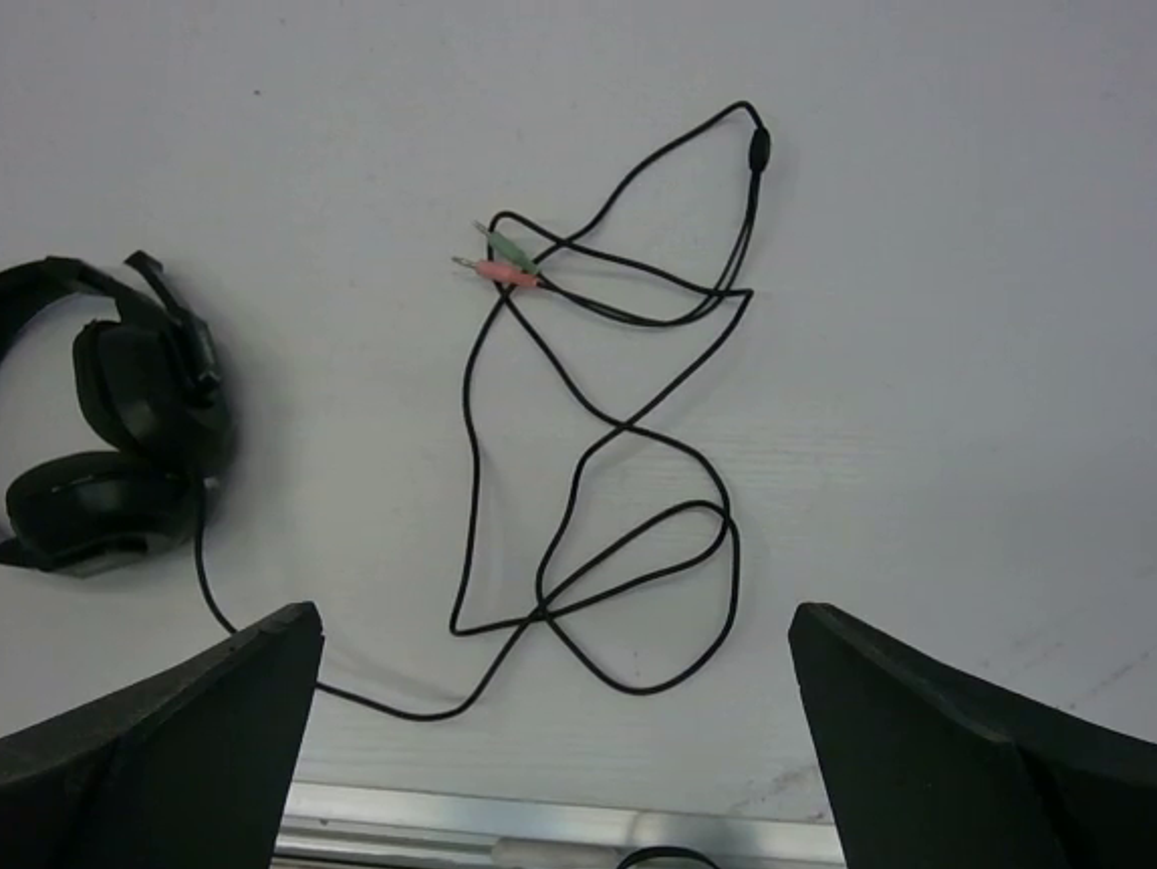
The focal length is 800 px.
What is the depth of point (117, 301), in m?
0.42
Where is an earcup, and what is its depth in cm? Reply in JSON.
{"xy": [89, 513], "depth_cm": 37.2}
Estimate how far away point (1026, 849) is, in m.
0.07
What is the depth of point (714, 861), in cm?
36.2
